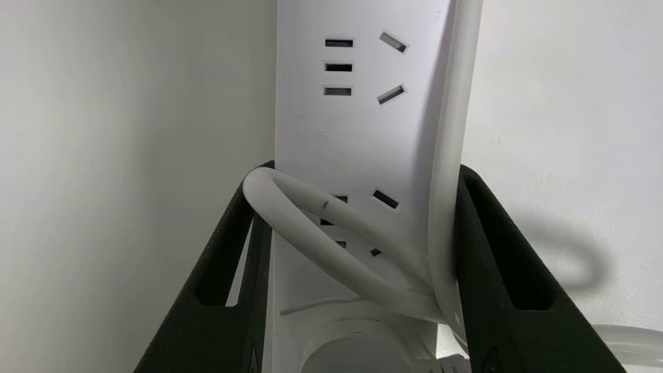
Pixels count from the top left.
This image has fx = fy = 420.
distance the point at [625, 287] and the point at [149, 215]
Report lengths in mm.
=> I get 200 mm.
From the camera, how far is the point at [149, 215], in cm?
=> I'd estimate 16.4 cm.
